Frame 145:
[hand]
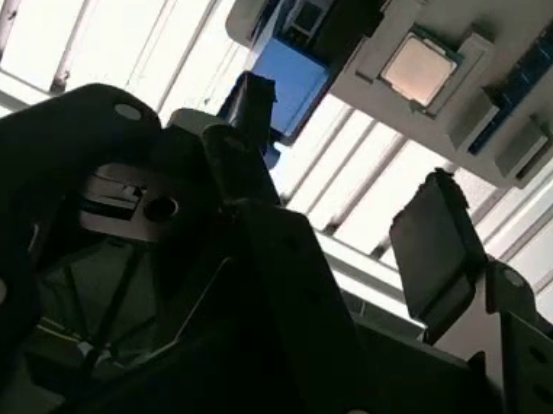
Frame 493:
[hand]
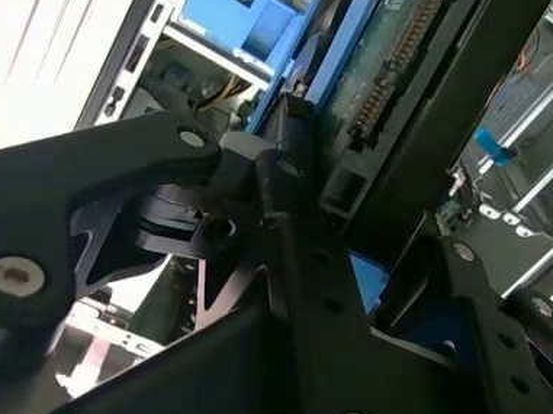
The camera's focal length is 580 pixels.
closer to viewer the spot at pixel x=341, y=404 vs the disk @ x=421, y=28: The spot at pixel x=341, y=404.
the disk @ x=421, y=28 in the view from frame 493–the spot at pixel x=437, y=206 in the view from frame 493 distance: 4 cm.
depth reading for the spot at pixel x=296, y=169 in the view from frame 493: 12 cm.
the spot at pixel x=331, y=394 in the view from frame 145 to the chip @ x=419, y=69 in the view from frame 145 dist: 28 cm.
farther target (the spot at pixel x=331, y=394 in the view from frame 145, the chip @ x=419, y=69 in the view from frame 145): The chip @ x=419, y=69 in the view from frame 145.
